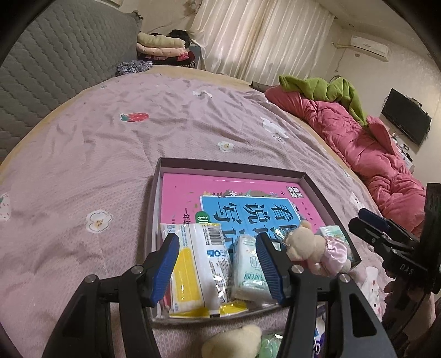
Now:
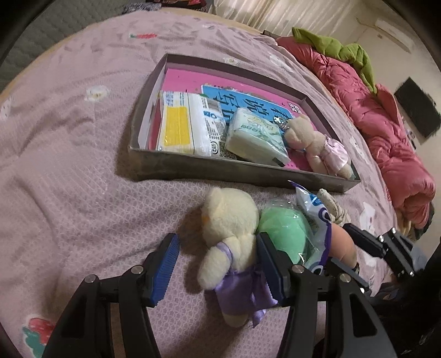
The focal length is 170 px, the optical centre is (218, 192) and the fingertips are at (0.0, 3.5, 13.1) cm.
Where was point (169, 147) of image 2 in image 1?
[182, 304]
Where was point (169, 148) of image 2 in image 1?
[183, 305]
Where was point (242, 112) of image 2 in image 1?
[244, 244]
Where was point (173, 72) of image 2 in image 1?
[170, 178]
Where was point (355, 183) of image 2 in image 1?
[355, 266]
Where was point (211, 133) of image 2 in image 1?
[217, 280]
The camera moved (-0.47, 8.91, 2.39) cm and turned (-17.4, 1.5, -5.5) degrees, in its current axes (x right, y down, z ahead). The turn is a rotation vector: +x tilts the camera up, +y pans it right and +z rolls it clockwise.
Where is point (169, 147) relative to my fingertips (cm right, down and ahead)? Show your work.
Same point in image 1: (182, 304)
Lens distortion: too large to triangulate
Estimated depth ≈ 12.4 cm
Right of the camera ≈ -3.9 cm
Down from the camera ≈ -3.5 cm
Offset = (right, down, depth) - fingertips = (-3.9, -3.5, 12.4) - (0.0, 3.5, 13.1) = (-3.9, -7.0, -0.7) cm
Is that point where the fingertips would close? no
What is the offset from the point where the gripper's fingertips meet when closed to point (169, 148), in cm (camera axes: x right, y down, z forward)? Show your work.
Same point in image 1: (183, 305)
Lens distortion: too large to triangulate
Estimated depth ≈ 12.3 cm
Right of the camera ≈ -3.8 cm
Down from the camera ≈ -3.4 cm
Offset = (right, down, depth) - fingertips = (-3.8, -3.4, 12.3) - (0.0, 3.5, 13.1) = (-3.8, -6.9, -0.8) cm
Is that point where the fingertips would close? no
